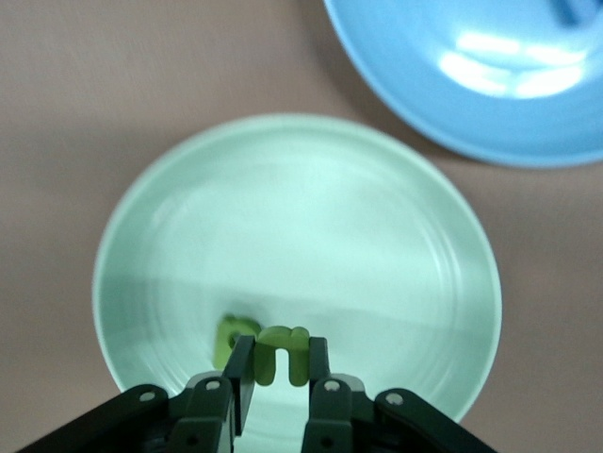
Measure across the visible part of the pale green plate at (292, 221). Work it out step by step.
True span: about 18.4 cm
Edges: (102, 242), (498, 278)
Span in the image = sqrt((498 - 102)^2 + (278 - 242)^2) = 398 px
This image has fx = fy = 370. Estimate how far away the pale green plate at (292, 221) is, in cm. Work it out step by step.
Distance = focal length * true span / span in the image = 370 * 18.4 / 398 = 17.1 cm
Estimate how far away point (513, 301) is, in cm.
19.8
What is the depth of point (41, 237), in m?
0.20
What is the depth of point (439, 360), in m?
0.20
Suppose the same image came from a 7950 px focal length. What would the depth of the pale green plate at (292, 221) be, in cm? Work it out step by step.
Distance = focal length * true span / span in the image = 7950 * 18.4 / 398 = 367.5 cm
